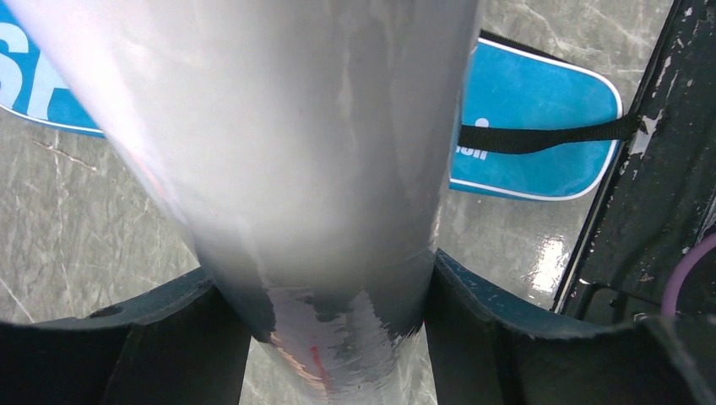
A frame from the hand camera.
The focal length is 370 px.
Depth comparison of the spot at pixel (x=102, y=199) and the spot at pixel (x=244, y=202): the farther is the spot at pixel (x=102, y=199).
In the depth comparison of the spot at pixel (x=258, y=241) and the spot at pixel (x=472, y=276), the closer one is the spot at pixel (x=258, y=241).
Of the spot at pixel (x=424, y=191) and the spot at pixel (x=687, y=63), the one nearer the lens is the spot at pixel (x=424, y=191).
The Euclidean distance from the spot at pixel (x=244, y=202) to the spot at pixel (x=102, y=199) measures 0.431m.
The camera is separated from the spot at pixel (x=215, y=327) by 0.097m.
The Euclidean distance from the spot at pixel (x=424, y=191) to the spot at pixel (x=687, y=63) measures 0.315m.
